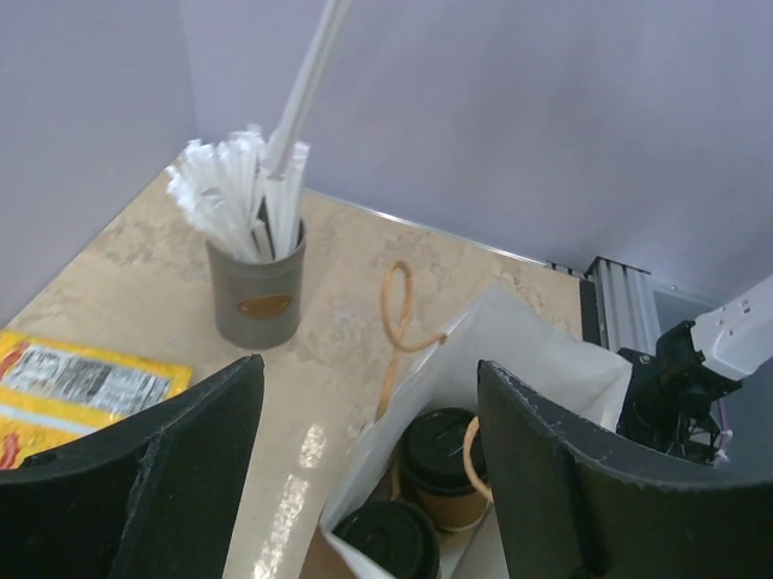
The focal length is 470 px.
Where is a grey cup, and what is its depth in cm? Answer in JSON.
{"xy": [256, 296], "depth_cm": 50.0}
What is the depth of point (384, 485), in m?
0.455
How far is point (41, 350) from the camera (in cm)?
48.7
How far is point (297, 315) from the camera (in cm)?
59.0
